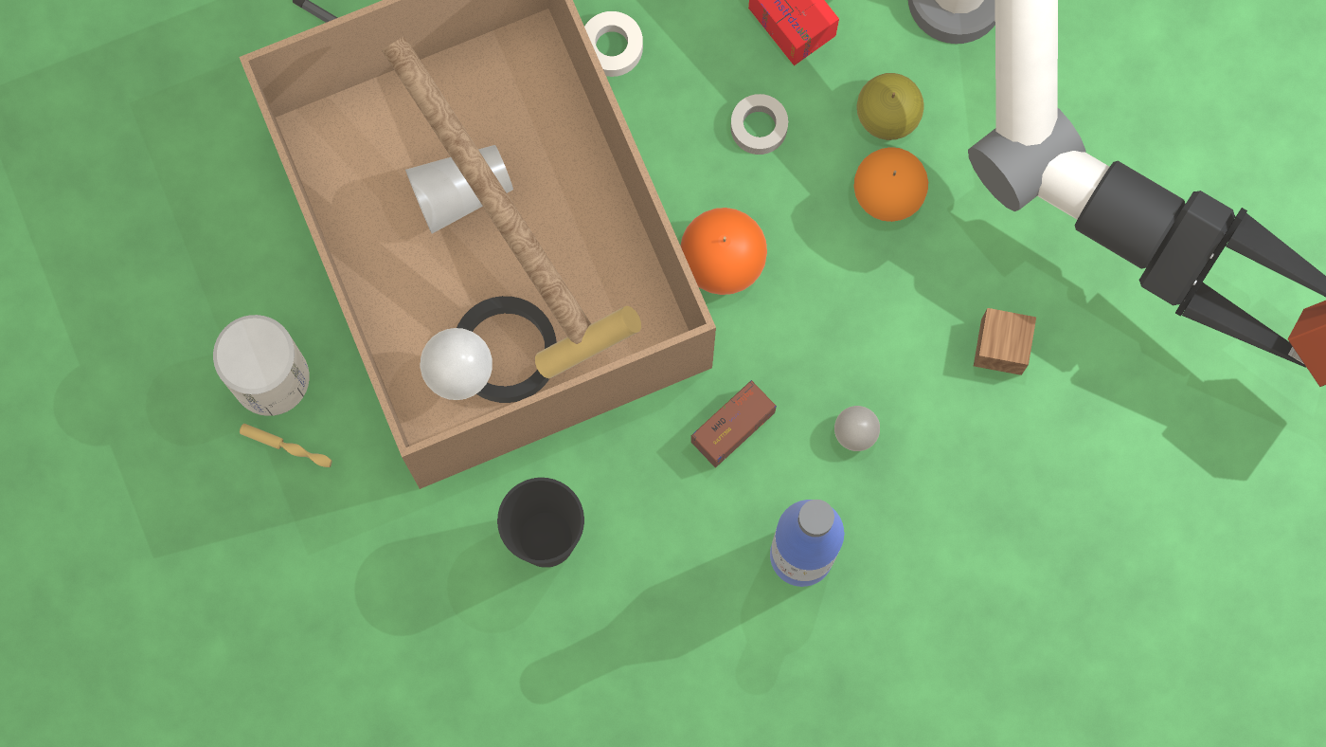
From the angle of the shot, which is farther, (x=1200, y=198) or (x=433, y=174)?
(x=433, y=174)

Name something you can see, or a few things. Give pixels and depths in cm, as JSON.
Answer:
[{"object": "box", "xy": [733, 424], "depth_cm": 237.7}, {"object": "hammer", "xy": [511, 226], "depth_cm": 232.5}]

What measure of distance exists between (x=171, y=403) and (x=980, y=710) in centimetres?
81.4

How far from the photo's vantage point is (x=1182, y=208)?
7.371 ft

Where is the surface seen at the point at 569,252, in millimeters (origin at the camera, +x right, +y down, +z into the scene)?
(-90, -116, 2446)

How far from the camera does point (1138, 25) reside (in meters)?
2.50

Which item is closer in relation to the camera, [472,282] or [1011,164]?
[1011,164]

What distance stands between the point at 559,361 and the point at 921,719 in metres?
0.47

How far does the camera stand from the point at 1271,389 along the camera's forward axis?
2421 mm

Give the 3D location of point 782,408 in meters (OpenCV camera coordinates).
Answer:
(0.114, 0.033, 2.417)

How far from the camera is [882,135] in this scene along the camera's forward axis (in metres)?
2.44

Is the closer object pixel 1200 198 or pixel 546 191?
pixel 1200 198

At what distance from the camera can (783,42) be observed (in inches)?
97.03

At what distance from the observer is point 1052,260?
8.030ft

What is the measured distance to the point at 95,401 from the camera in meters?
2.42

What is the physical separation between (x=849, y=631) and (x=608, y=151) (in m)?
0.52

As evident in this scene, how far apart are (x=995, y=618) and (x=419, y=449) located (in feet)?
1.86

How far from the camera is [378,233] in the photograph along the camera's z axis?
2.45 meters
